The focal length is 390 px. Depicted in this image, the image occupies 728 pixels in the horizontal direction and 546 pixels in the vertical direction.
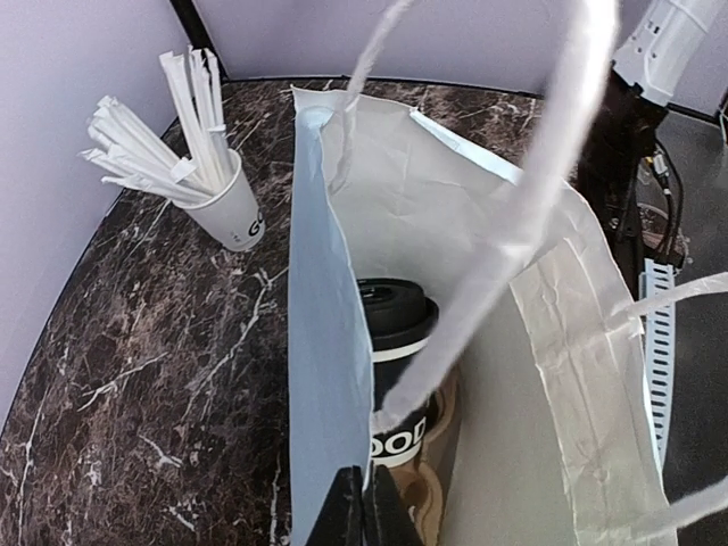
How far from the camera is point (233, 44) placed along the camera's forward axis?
70.2cm

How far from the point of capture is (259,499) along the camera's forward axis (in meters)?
0.328

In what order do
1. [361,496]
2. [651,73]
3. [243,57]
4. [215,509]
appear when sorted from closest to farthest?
[361,496] < [651,73] < [215,509] < [243,57]

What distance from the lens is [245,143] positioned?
58.3 cm

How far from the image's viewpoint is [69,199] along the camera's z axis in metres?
0.531

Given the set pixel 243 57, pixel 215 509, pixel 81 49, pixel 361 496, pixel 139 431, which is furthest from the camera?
pixel 243 57

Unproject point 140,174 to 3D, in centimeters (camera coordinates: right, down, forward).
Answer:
(-18.9, -8.8, 30.2)

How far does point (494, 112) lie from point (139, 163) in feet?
1.550

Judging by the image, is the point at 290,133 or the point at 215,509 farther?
the point at 290,133

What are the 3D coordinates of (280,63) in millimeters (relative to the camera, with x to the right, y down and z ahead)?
(-153, -436, 715)

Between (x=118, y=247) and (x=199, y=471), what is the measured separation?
370 mm

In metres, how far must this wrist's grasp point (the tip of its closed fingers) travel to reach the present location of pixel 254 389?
0.318

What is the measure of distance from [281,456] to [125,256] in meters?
0.383

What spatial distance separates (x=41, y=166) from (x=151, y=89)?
0.897 feet

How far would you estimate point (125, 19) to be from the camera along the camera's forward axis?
51.8 cm

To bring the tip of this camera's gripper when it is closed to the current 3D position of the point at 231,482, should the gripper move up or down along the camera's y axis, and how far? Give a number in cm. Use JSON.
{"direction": "down", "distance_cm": 15.4}

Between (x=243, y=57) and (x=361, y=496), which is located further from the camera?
(x=243, y=57)

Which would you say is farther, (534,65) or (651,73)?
(534,65)

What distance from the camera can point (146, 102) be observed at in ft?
2.068

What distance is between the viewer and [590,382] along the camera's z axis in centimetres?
15.3

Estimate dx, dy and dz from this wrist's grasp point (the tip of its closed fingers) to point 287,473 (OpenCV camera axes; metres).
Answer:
(-0.067, 0.136, 0.244)

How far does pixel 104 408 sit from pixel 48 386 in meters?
0.139

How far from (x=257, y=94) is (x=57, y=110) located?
0.360 metres

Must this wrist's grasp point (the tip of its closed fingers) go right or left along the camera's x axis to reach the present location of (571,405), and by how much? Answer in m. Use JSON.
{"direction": "right", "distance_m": 0.100}

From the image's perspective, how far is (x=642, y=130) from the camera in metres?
0.301

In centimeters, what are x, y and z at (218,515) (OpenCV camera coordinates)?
(-13.6, 24.2, 32.5)

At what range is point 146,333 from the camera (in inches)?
17.51
